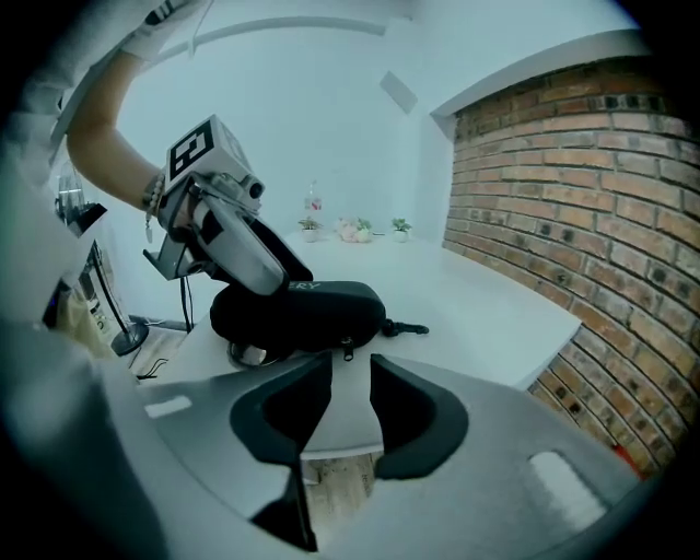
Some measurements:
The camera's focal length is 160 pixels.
farther one between the case at pixel (300,312) and point (475,246): Point (475,246)
point (326,234) camera range: 69.9 centimeters
point (454,147)/point (302,291) closer to camera: Point (302,291)
far object point (358,137) vs point (427,303): Point (358,137)
